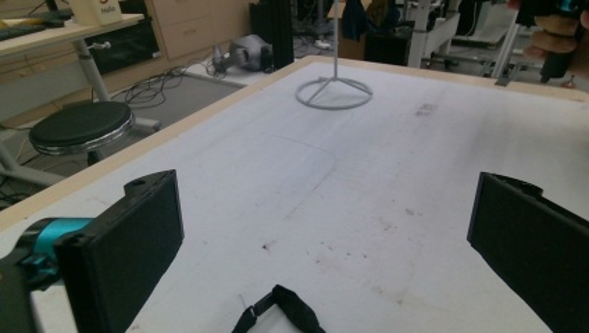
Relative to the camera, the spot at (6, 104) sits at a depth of 55.1 in.
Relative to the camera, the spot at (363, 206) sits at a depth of 12.2 in.
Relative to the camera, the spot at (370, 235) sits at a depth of 11.0 in.
